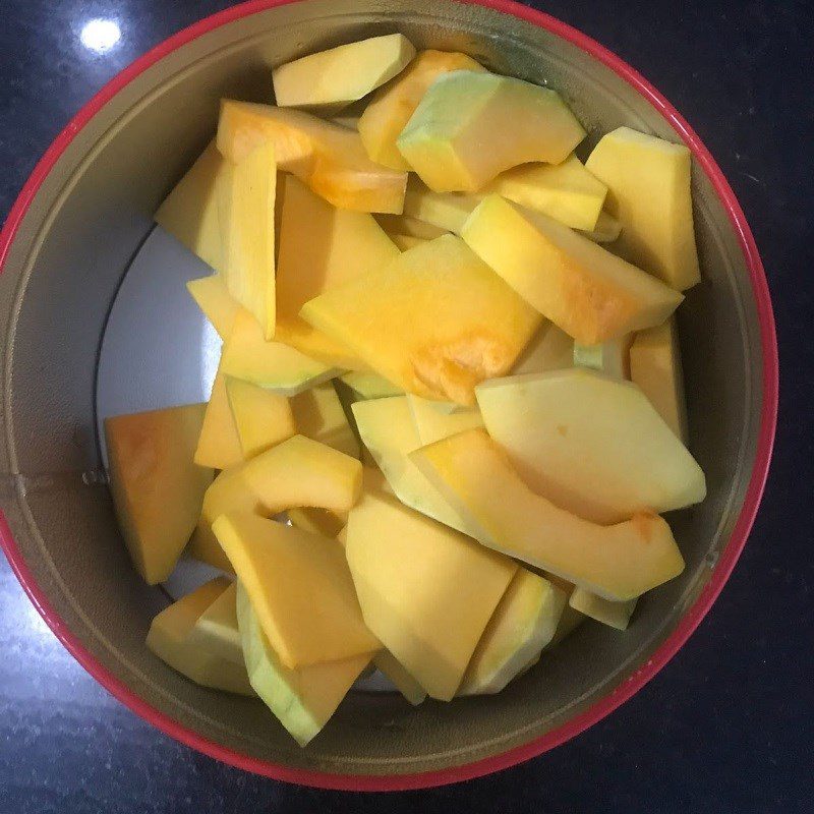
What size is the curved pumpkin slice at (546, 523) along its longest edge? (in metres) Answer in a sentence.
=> The actual length of the curved pumpkin slice at (546, 523) is close to 0.080 metres.
